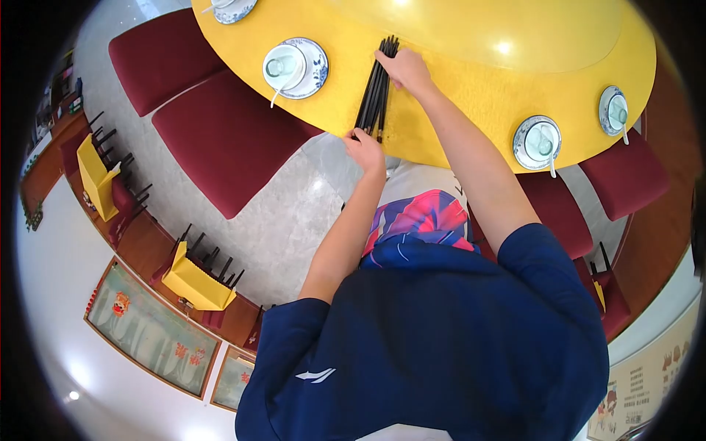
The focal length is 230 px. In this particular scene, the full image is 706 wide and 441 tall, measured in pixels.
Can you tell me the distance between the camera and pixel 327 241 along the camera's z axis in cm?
39.4

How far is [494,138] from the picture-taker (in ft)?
1.57

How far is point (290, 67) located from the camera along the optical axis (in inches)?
16.56

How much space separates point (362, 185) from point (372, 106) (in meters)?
0.19

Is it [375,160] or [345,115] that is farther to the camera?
[345,115]

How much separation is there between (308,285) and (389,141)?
0.40 m

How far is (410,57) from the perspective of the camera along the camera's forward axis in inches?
13.32

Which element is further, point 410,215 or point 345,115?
point 345,115

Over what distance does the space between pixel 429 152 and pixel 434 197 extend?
161 mm

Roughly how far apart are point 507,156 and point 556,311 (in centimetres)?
50.0

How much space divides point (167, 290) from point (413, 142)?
13.318ft

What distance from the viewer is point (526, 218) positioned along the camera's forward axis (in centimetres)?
23.1

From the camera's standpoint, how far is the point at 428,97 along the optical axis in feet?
1.03

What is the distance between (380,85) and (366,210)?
0.929ft

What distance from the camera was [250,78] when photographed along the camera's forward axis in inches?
17.92

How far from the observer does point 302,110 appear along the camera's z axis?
1.685 feet

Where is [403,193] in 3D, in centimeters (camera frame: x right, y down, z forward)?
(9.1, -7.6, 52.8)

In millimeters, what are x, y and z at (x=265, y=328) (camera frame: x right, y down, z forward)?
(-155, 160, 301)

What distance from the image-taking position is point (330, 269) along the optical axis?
371 mm

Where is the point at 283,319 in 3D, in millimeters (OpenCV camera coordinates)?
(-119, 138, 297)
